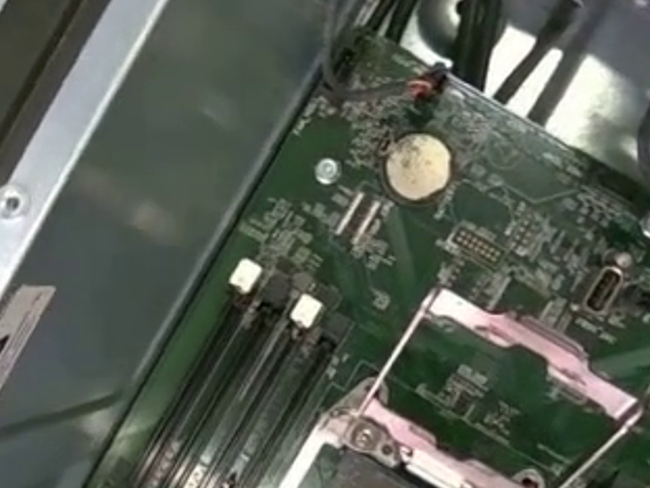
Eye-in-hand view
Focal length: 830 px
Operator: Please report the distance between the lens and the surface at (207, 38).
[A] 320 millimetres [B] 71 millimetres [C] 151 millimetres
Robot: C
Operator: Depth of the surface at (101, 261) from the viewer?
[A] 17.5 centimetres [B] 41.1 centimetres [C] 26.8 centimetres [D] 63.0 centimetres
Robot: A
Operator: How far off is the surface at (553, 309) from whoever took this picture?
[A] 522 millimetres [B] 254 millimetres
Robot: B
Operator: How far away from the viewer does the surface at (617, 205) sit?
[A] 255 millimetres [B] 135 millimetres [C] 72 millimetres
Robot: A
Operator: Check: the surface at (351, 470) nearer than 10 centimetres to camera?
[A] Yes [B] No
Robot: B
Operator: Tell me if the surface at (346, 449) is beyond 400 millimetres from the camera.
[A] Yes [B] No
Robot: B
